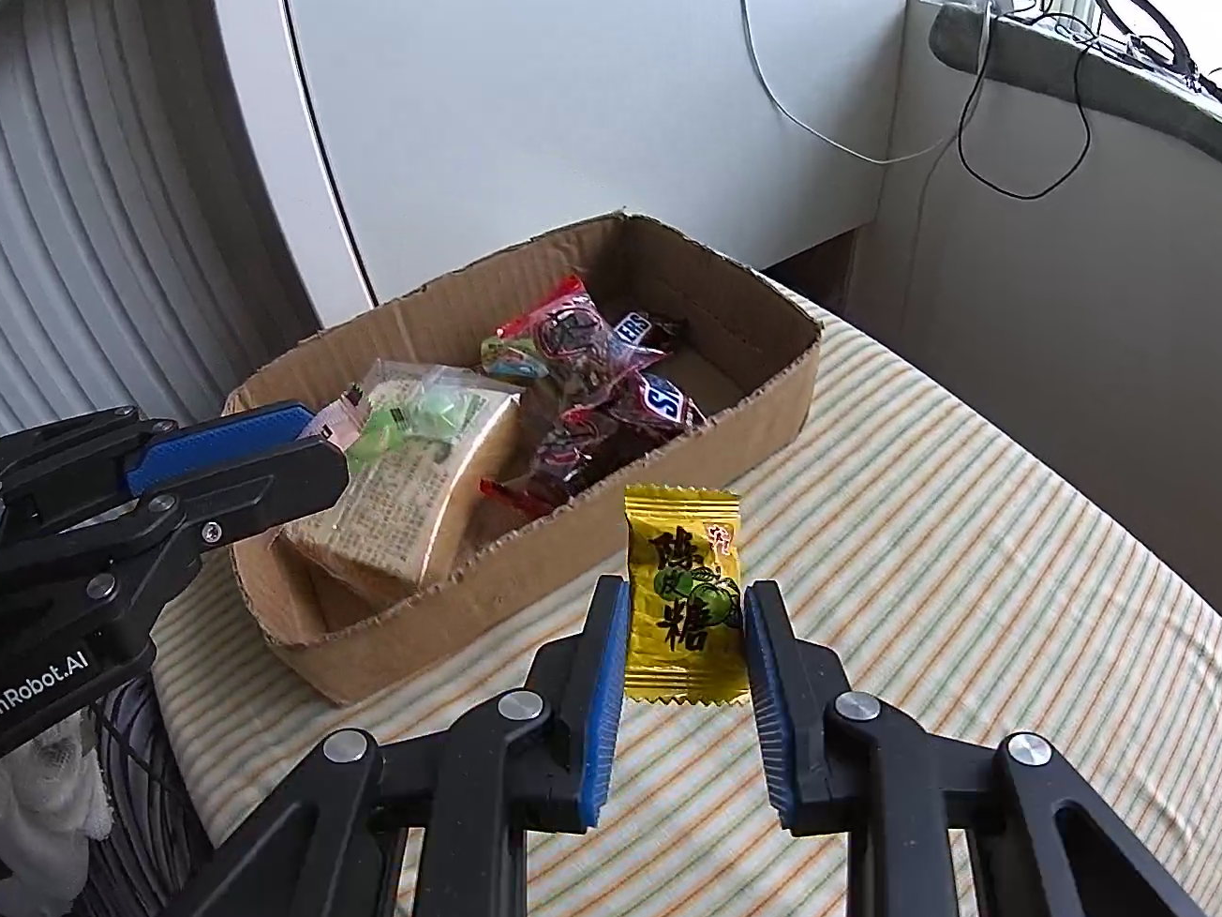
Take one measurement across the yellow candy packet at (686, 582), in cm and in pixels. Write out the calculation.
Physical span ≈ 4.7 cm
Edges: (686, 488), (686, 703)
Span in the image = 703 - 488 = 215 px
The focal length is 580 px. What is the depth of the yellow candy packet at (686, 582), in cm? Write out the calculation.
Depth = focal length · physical span / span in the image = 580 · 4.7 / 215 = 12.7 cm
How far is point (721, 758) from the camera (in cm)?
18.8
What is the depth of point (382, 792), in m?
0.061
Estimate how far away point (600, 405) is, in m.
0.249
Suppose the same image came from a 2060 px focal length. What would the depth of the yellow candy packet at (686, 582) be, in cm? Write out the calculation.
Depth = focal length · physical span / span in the image = 2060 · 4.7 / 215 = 45.0 cm
